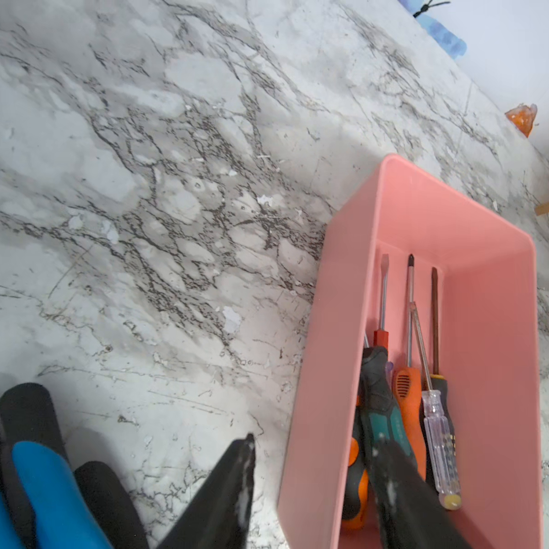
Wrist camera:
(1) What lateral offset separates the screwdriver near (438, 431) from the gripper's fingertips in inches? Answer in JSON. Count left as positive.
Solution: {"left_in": -3.7}
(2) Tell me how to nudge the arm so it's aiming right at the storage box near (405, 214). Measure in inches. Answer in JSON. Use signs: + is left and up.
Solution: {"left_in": -2.8, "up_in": 0.9}
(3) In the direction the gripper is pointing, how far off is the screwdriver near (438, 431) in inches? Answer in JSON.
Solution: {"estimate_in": 3.8}
